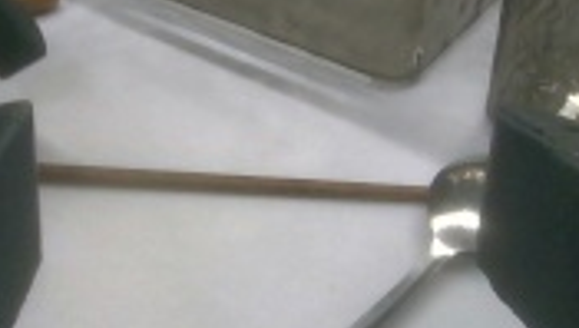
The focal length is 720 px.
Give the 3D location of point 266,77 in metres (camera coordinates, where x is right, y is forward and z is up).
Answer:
(-0.010, 0.280, 0.034)

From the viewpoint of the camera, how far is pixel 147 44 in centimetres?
30.0

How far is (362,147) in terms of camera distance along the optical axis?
0.816 ft

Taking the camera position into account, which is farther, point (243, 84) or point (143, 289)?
point (243, 84)

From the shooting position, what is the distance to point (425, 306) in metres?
0.202

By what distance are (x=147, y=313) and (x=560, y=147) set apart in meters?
0.138

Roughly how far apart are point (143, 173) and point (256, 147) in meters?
0.040

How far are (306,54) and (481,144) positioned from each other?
79 mm

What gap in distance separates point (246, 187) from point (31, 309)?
0.076m

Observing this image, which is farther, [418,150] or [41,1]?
[41,1]

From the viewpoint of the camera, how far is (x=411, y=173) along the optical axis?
240 mm

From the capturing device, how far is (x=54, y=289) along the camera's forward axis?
207mm

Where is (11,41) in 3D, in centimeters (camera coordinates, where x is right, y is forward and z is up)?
(-9.5, 23.4, 4.2)

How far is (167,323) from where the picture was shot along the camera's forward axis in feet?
0.652

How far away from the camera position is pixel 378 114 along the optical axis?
262 millimetres

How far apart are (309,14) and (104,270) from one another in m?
0.124

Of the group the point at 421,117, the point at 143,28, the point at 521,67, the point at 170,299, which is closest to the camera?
the point at 170,299

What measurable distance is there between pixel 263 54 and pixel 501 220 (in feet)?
0.649

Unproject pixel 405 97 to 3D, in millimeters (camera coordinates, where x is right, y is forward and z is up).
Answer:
(41, 268, 25)

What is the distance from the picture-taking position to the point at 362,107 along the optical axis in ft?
0.868

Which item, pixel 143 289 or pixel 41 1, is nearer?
pixel 143 289

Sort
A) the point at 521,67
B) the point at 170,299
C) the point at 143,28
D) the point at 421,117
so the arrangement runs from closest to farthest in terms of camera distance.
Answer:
the point at 170,299 → the point at 521,67 → the point at 421,117 → the point at 143,28

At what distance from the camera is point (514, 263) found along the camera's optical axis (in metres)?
0.102
